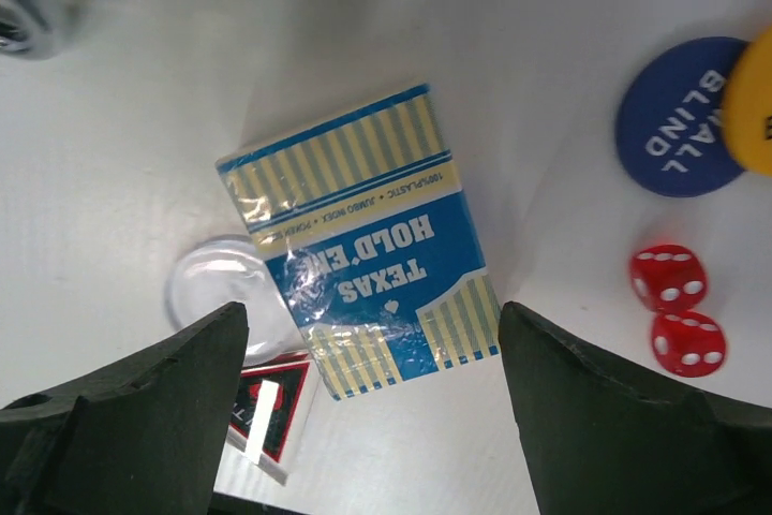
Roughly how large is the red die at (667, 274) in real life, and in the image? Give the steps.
Physical size ≈ 2.3 cm
Endpoints: (660, 246), (677, 312)
Apparent size = √((677 - 660)² + (312 - 246)²) = 68 px
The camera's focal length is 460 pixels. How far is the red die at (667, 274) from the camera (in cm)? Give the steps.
Distance from the camera = focal length · physical size / apparent size = 460 · 2.3 / 68 = 15.6 cm
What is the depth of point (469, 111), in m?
0.145
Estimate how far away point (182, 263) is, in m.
0.168
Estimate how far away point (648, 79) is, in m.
0.138
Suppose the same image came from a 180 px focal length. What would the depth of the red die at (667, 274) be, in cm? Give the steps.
Distance from the camera = focal length · physical size / apparent size = 180 · 2.3 / 68 = 6.1 cm
